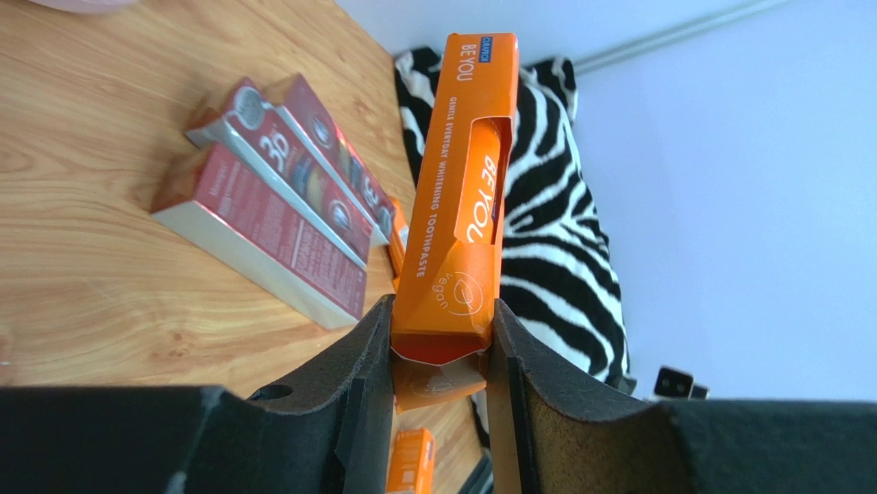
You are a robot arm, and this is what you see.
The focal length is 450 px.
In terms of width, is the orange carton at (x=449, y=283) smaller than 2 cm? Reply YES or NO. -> NO.
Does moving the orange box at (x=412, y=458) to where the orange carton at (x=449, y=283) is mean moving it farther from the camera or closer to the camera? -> Closer.
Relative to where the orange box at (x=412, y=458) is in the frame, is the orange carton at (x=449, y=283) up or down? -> Up.
